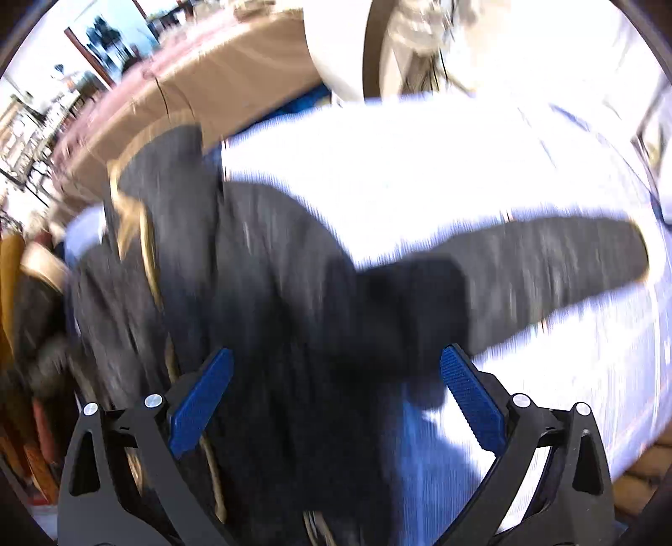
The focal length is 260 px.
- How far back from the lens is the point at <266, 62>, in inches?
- 29.7 inches
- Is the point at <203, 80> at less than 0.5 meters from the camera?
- Nope
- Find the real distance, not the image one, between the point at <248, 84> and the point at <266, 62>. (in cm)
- 12.3 centimeters
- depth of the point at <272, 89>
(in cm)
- 89.5 centimeters
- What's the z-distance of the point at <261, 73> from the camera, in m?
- 0.791 meters
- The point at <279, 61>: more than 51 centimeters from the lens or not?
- Yep
